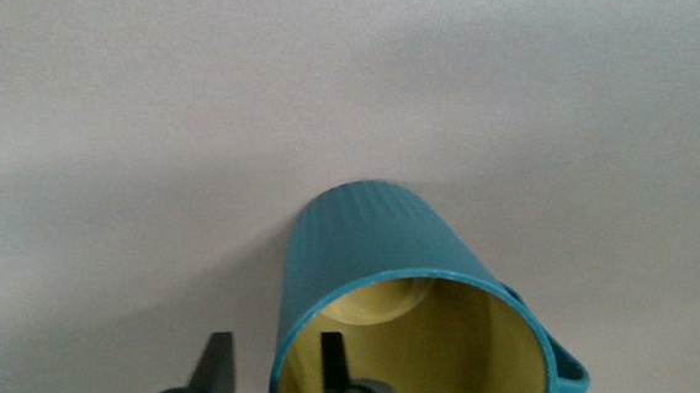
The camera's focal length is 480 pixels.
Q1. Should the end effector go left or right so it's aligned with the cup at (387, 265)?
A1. Right

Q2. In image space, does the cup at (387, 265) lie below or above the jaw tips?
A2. Above

